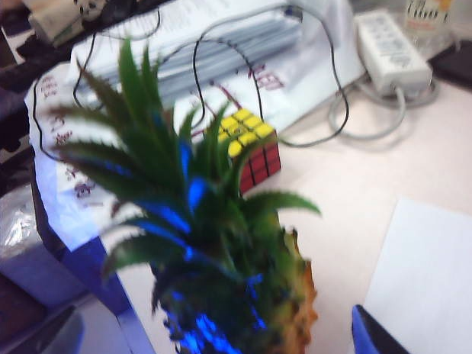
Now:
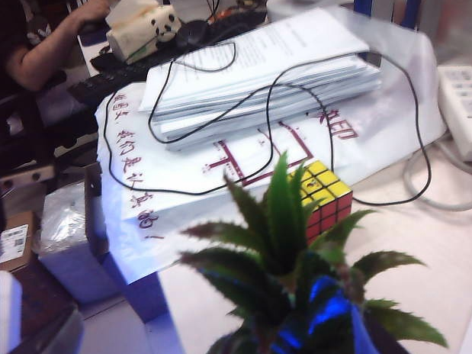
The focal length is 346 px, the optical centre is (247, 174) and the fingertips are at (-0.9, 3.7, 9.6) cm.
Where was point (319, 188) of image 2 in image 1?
[245, 132]
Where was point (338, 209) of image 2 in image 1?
[265, 150]
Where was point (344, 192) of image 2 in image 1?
[267, 132]
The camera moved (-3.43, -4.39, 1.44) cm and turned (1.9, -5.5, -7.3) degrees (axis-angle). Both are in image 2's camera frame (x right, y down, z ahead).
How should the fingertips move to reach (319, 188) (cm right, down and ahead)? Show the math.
Match in image 1: (245, 132)
Lens distortion: small
With the camera's turn undone = (245, 132) rotated by (-1.9, 5.5, 7.3) degrees = (283, 146)
Parallax in y = 146 - 188 = -42 px
Pixels from centre = 146 - 174 = -28 px
Depth = (focal length * move down - pixels from centre * move ahead) / parallax = (346 * (-4.39) - (-28) * 1.44) / (-42) = (-1518.94 - (-40.32)) / (-42) = -1478.62 / (-42) = 35.2 cm
Right of the camera = (x - centre x) * depth / focal length = (319 - 247) * 35.2 / 346 = 7.3 cm
Down from the camera = (y - centre y) * depth / focal length = (188 - 174) * 35.2 / 346 = 1.4 cm
Offset = (right, down, depth) - fingertips = (7.3, 1.4, 35.2) - (-0.9, 3.7, 9.6) = (8.2, -2.3, 25.6) cm
Between the fingers? no
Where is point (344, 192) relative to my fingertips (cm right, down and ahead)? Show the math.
Match in image 1: (267, 132)
Lens distortion: small
With the camera's turn undone = (267, 132) rotated by (-1.9, 5.5, 7.3) degrees = (305, 148)
Parallax in y = 148 - 192 = -44 px
Pixels from centre = 148 - 174 = -26 px
Depth = (focal length * move down - pixels from centre * move ahead) / parallax = (346 * (-4.39) - (-26) * 1.44) / (-44) = (-1518.94 - (-37.44)) / (-44) = -1481.5 / (-44) = 33.7 cm
Right of the camera = (x - centre x) * depth / focal length = (344 - 247) * 33.7 / 346 = 9.4 cm
Down from the camera = (y - centre y) * depth / focal length = (192 - 174) * 33.7 / 346 = 1.8 cm
Offset = (right, down, depth) - fingertips = (9.4, 1.8, 33.7) - (-0.9, 3.7, 9.6) = (10.3, -1.9, 24.1) cm
Between the fingers? no
